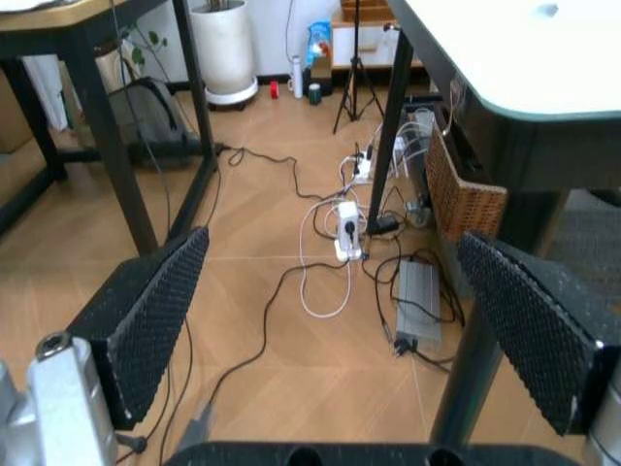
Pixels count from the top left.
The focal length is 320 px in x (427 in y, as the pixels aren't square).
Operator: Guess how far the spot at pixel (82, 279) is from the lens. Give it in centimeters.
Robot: Its depth is about 125.6 cm.
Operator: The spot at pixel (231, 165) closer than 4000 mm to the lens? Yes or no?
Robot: yes
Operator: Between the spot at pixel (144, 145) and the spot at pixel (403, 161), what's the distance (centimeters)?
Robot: That's roughly 136.3 cm.
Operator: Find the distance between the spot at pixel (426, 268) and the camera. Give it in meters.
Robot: I'd say 1.130 m.
